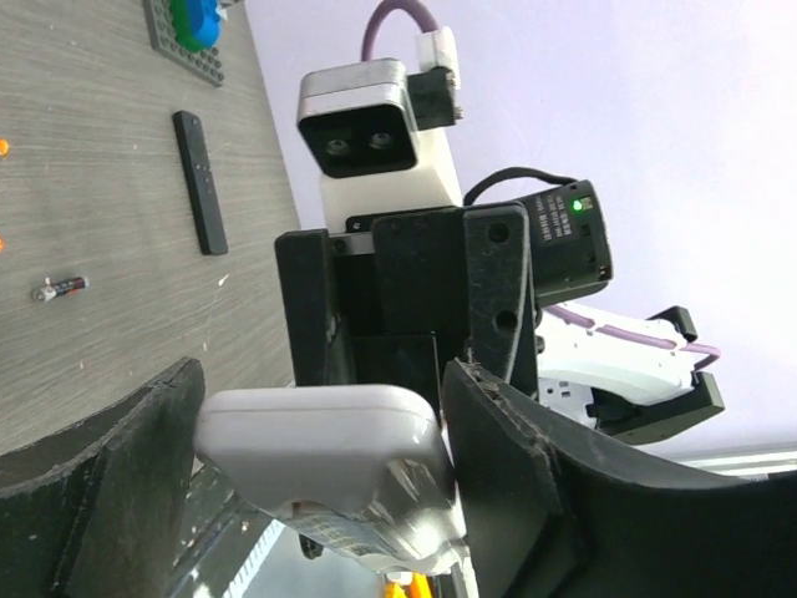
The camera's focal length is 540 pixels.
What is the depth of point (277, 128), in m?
0.847
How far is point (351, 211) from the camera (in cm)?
23.5
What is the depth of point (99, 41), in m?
0.459
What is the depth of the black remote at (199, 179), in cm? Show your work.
True span ≈ 15.2 cm
Edges: (184, 111), (216, 255)
Span in the image = √((216 - 184)² + (255 - 111)²) = 148 px
Distance = focal length × true span / span in the image = 540 × 15.2 / 148 = 55.5 cm
